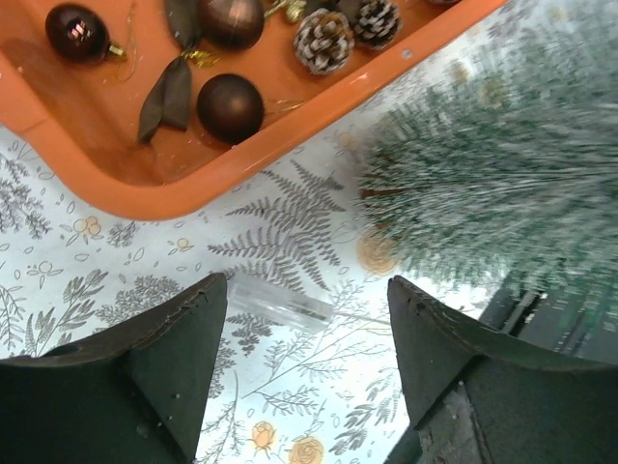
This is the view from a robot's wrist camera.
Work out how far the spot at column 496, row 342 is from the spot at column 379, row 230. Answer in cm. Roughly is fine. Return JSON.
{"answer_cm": 24}
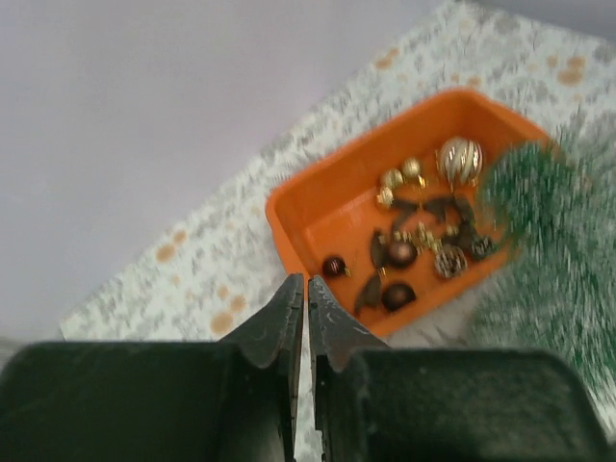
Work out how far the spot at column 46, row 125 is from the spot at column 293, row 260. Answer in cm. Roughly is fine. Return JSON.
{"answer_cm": 38}
